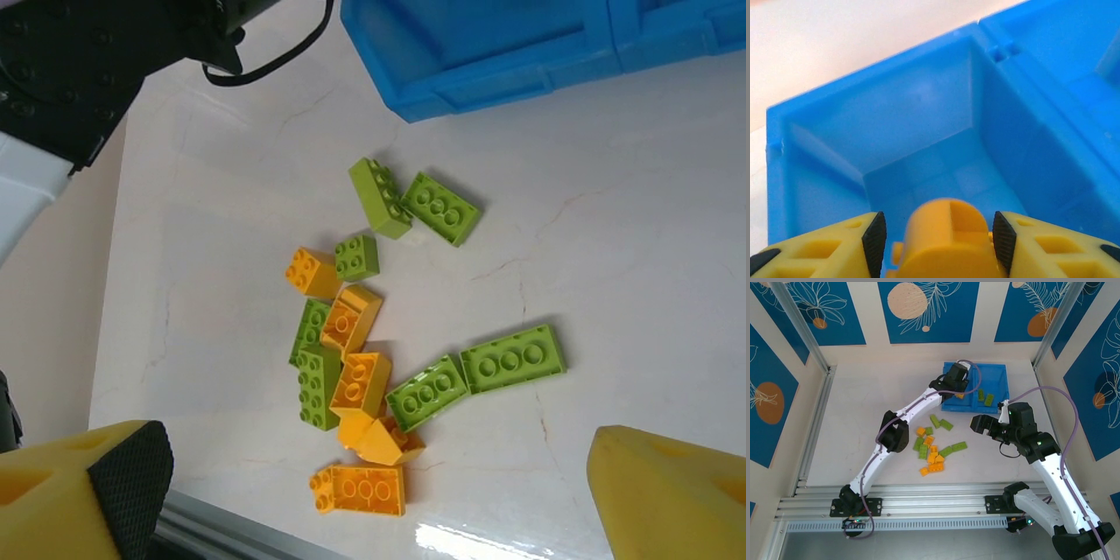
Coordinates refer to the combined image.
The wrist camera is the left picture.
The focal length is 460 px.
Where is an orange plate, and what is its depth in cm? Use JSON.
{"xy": [359, 490], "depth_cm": 34.3}
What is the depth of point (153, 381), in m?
0.58
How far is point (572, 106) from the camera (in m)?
0.31
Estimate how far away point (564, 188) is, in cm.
30.2
